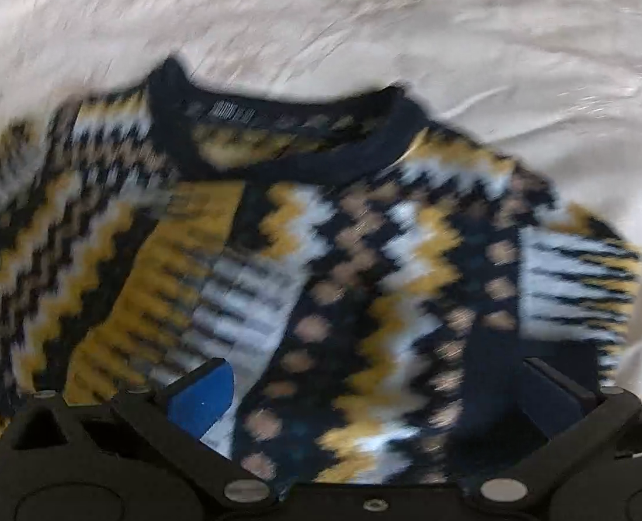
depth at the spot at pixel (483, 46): 29.2 centimetres
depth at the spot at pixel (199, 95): 27.5 centimetres
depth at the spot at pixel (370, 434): 16.2 centimetres
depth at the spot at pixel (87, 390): 18.3 centimetres
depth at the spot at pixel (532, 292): 18.8 centimetres
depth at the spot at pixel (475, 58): 28.5 centimetres
